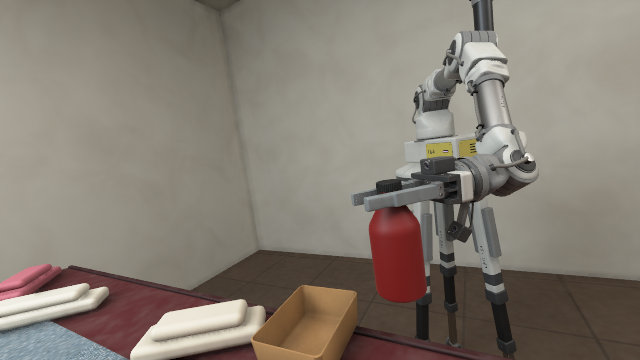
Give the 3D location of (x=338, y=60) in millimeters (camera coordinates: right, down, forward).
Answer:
(157, -1016, 2321)

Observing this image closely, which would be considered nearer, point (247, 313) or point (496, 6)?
point (247, 313)

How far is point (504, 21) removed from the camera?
175.5 cm

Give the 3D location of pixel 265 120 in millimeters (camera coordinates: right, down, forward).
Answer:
(-558, -609, 2796)

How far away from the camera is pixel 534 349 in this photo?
1.274 m

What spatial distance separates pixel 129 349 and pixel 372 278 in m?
1.848

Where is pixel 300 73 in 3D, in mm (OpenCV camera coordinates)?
(-180, -981, 2514)

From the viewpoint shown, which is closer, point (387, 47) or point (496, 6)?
point (496, 6)

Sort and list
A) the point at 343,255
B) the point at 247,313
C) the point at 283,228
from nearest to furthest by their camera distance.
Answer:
the point at 247,313 → the point at 343,255 → the point at 283,228

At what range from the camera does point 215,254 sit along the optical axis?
8.584ft

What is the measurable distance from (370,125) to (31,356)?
2165mm

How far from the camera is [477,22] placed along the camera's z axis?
841mm

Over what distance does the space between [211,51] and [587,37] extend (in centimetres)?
291.1

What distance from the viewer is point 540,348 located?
4.184ft

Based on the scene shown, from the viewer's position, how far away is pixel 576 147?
1.693m

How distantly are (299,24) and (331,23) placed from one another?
32.1 centimetres

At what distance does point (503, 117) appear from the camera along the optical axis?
17.93 inches

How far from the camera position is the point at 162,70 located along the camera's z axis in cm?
227.5

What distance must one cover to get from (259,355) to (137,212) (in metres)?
2.072

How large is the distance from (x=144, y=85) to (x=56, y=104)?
592mm

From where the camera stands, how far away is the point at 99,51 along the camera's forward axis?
1.891 meters

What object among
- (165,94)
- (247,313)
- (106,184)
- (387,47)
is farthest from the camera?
(165,94)
